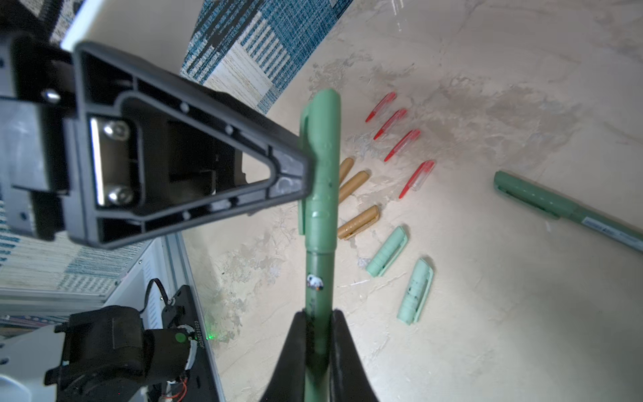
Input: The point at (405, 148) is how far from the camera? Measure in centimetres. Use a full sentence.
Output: The camera sees the point at (405, 148) at a depth of 28.0 cm.
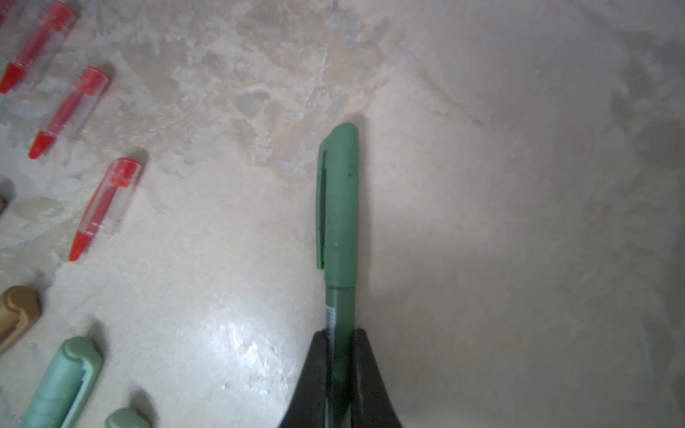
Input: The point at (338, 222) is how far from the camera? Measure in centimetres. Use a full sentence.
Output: The camera sees the point at (338, 222) at a depth of 9.1 cm.
